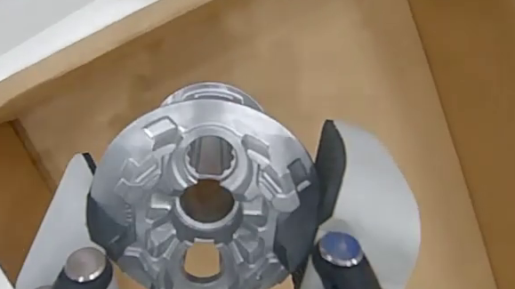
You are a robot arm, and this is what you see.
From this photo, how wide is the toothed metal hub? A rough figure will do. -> 2 in
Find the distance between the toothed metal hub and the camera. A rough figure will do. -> 4 in
